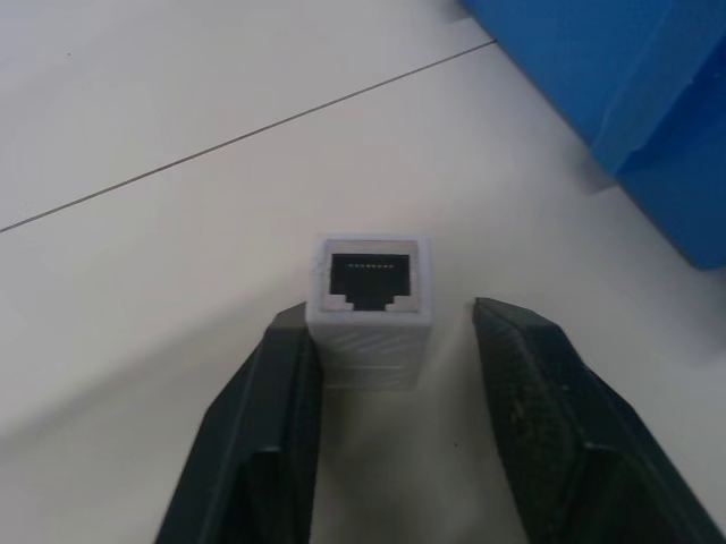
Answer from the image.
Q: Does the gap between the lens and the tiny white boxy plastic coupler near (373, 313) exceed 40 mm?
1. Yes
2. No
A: 1
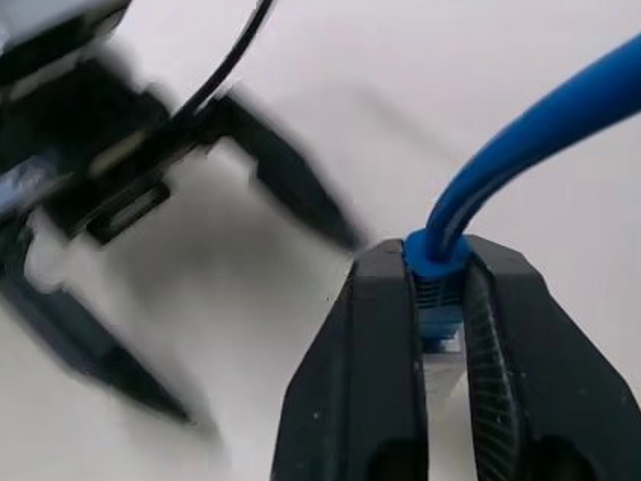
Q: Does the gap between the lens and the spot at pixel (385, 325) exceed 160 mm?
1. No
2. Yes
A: 1
